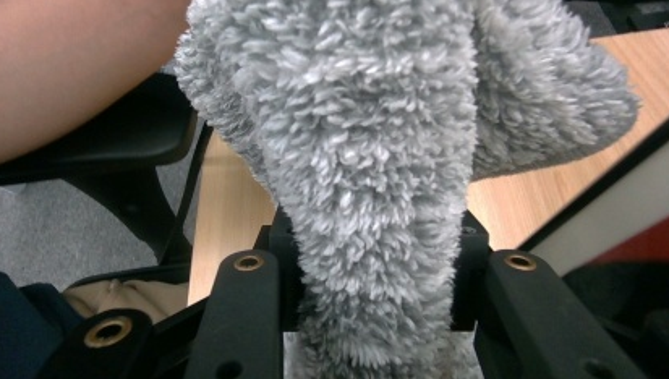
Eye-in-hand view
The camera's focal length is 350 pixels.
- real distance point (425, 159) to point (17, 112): 0.26 m
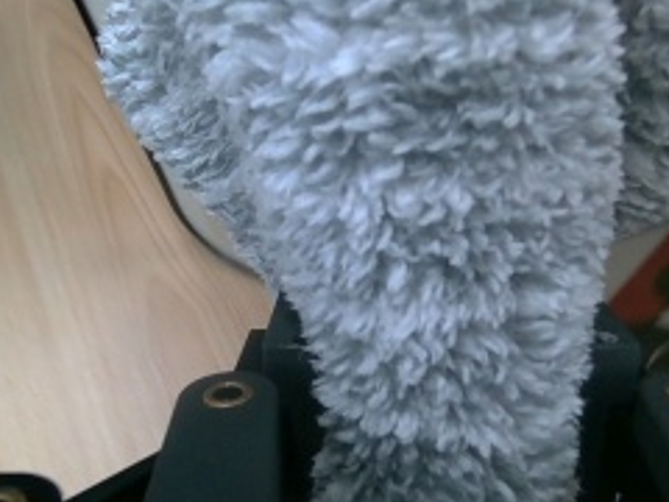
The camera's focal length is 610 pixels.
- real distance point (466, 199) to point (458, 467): 0.03 m
